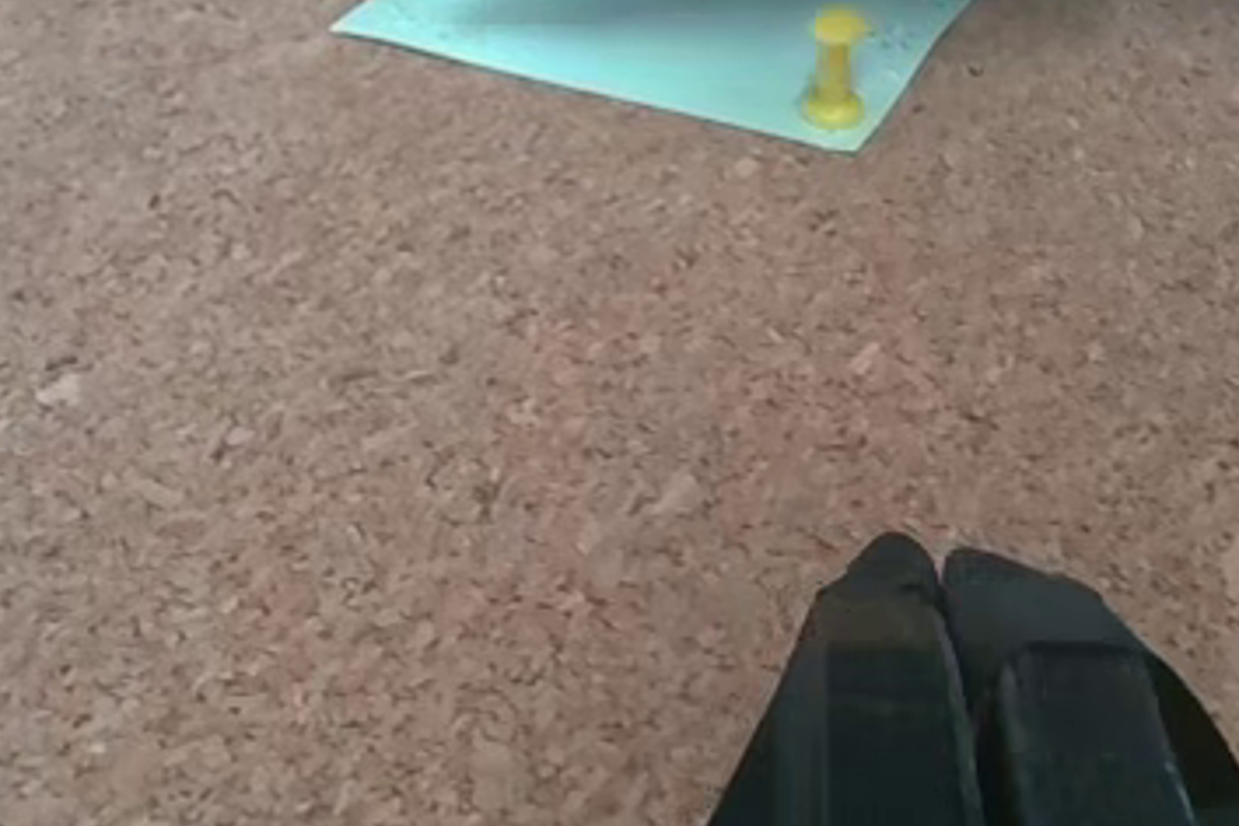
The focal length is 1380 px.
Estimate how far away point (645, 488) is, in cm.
12.2
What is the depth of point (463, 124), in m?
0.163
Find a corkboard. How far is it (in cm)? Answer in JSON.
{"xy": [288, 470], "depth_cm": 12.3}
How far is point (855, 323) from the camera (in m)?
0.138
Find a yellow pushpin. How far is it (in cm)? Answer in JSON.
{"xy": [834, 106], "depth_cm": 16.6}
